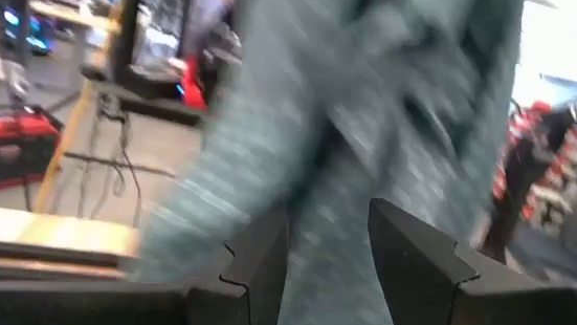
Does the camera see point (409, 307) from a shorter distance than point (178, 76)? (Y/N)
Y
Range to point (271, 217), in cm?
8.8
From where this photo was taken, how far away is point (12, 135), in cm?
174.2
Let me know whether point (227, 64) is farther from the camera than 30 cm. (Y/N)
Y
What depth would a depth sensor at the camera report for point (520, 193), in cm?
67.3
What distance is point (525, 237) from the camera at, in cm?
197.0
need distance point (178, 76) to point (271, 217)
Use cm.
87.4
